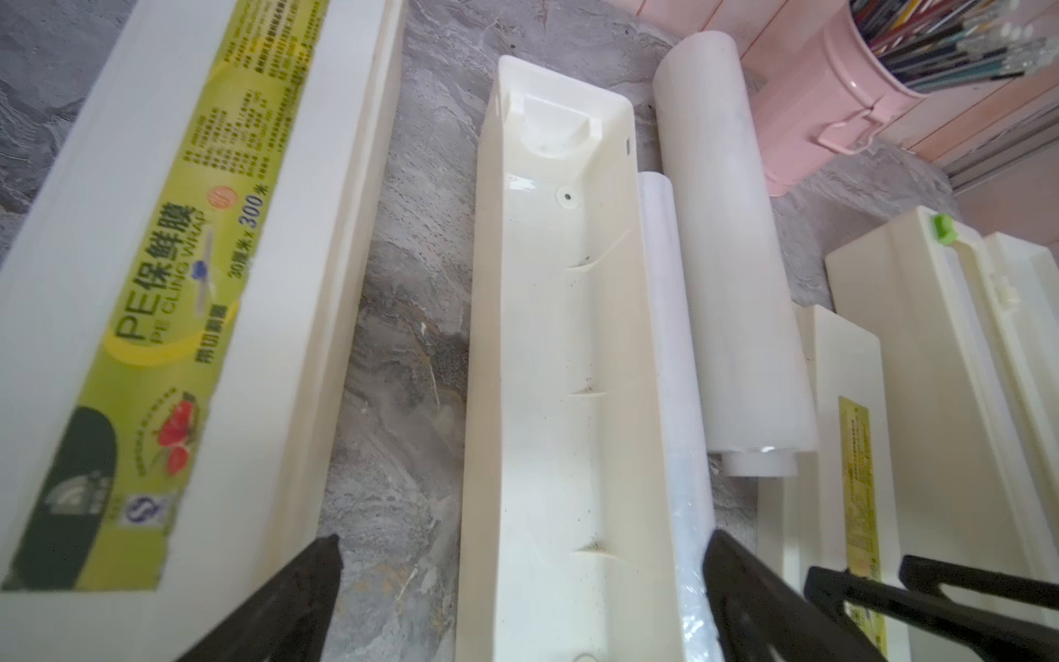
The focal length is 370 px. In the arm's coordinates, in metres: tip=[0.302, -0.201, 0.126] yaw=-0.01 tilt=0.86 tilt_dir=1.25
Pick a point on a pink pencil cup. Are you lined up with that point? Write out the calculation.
Pink pencil cup: pixel (825, 106)
Where the gripper would land if lowered straight down: (448, 511)
Offset right in the image ~ 0.256 m
Offset up in the image ~ 0.265 m
Image right, in the arm's axes = (cos(yaw), sin(yaw)) = (cos(-0.01), sin(-0.01)) = (1.000, -0.010)
Image up, in the arm's axes = (-sin(yaw), cos(yaw)) = (0.010, 1.000)
Move = offset right * image right + offset up * image up = 0.256 * (1.000, -0.010) + 0.265 * (0.010, 1.000) = (0.259, 0.262) m
New position = tip + move = (0.302, -0.201) + (0.259, 0.262) = (0.561, 0.061) m
Distance to move = sqrt(0.259**2 + 0.262**2) = 0.368 m
Lined up (within 0.02 m)? 0.368 >= 0.02, so no
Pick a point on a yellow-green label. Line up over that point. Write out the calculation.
Yellow-green label: pixel (94, 543)
Where the gripper would land if lowered straight down: (448, 511)
Offset right in the image ~ -0.100 m
Offset up in the image ~ 0.003 m
Image right, in the arm's axes = (cos(yaw), sin(yaw)) = (cos(-0.01), sin(-0.01)) = (1.000, -0.010)
Image up, in the arm's axes = (-sin(yaw), cos(yaw)) = (0.010, 1.000)
Move = offset right * image right + offset up * image up = -0.100 * (1.000, -0.010) + 0.003 * (0.010, 1.000) = (-0.100, 0.004) m
New position = tip + move = (0.302, -0.201) + (-0.100, 0.004) = (0.202, -0.197) m
Distance to move = sqrt((-0.100)**2 + 0.004**2) = 0.100 m
Lined up already (within 0.02 m)? 0.100 >= 0.02, so no
